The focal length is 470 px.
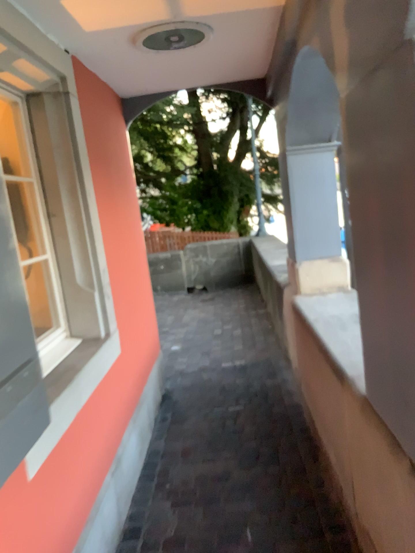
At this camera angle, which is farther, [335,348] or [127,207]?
[127,207]

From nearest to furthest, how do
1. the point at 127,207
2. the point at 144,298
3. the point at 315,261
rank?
1. the point at 127,207
2. the point at 315,261
3. the point at 144,298

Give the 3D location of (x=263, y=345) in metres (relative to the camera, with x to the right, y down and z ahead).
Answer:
(0.54, 0.71, 4.41)

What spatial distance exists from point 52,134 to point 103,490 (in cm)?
161

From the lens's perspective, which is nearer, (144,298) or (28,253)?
(28,253)

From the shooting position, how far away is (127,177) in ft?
9.58

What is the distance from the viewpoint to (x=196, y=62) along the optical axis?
8.62ft

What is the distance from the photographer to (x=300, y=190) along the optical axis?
118 inches

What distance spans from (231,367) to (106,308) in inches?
69.9

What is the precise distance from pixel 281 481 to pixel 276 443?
36cm

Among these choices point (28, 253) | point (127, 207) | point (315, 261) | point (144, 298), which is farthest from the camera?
point (144, 298)

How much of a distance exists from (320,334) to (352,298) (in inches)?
32.8

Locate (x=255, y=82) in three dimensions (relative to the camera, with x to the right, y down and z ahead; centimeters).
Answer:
(33, -129, 319)

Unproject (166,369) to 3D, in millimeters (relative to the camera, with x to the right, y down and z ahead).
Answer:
(-348, 859, 4043)

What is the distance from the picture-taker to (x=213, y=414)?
308 centimetres

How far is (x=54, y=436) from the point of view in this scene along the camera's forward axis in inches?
60.7

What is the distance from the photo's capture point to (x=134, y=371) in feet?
9.30

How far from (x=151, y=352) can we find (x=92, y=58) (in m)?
2.00

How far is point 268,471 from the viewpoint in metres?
2.39

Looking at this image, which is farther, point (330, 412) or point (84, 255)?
point (84, 255)

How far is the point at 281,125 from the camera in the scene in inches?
112

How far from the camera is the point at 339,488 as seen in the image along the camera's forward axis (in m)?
1.88

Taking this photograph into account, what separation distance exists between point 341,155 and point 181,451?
1.95 meters
